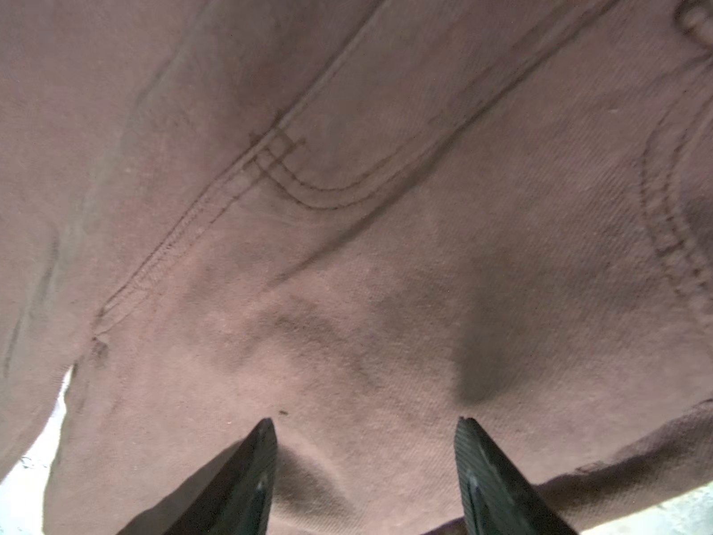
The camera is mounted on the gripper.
> Is the distance from the camera to the surface at (71, 475) greater than the distance to the surface at (307, 207)?
(1) No (2) Yes
2
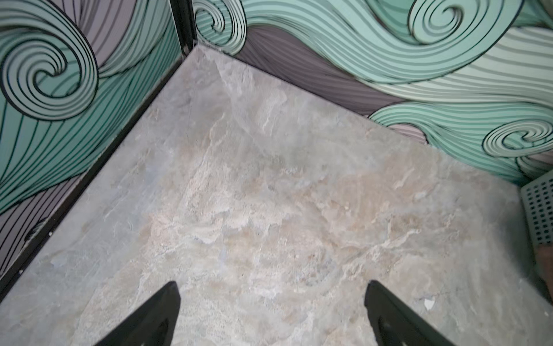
> Is the distance from the camera to the surface at (271, 78) greater than the distance to the surface at (349, 262)?
(1) No (2) Yes
2
